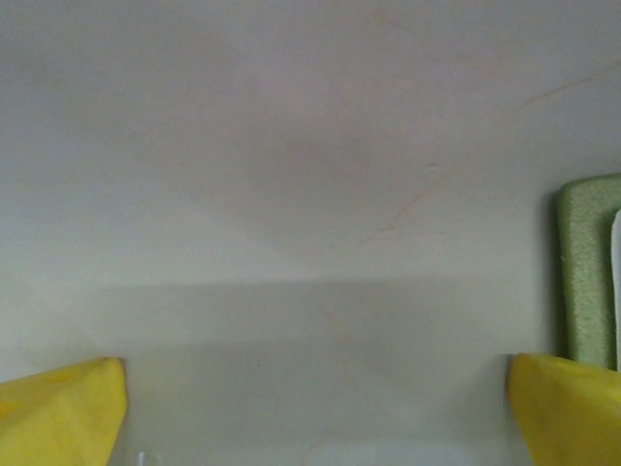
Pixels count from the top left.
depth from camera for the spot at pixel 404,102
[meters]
0.084 m
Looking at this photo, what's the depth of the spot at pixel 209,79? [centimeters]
8.3 cm
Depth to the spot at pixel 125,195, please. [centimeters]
8.7 cm
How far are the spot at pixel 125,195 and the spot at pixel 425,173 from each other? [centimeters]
6.9 cm
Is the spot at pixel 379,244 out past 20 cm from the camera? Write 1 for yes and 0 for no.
0
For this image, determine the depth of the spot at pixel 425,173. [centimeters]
8.7 cm
